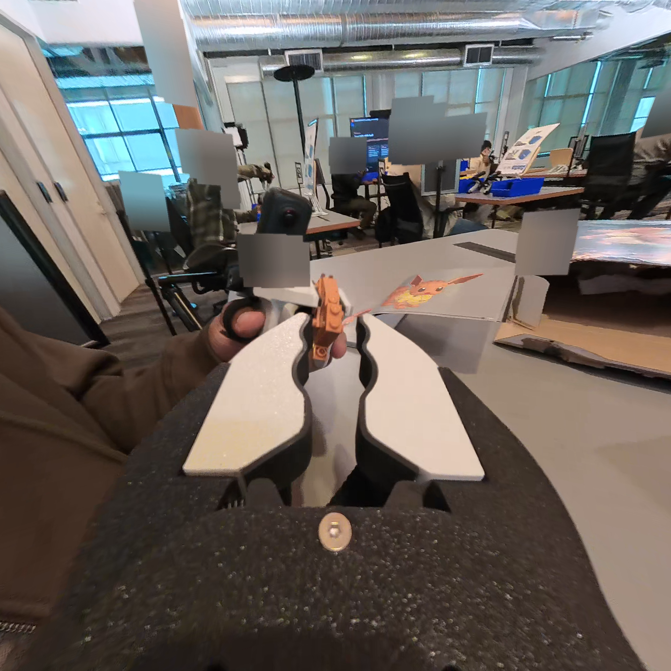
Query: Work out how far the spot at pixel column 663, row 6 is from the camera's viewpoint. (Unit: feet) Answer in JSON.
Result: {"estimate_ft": 13.4}
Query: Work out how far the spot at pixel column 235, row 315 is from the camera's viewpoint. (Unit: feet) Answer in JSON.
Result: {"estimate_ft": 0.6}
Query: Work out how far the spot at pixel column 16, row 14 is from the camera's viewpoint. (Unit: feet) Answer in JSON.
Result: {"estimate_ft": 8.1}
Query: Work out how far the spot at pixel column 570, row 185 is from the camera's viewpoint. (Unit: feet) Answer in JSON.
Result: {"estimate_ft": 11.7}
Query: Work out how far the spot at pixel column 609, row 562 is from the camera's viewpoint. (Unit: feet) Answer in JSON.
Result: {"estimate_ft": 0.5}
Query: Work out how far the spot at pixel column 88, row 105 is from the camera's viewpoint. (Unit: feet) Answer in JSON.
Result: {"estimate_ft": 12.5}
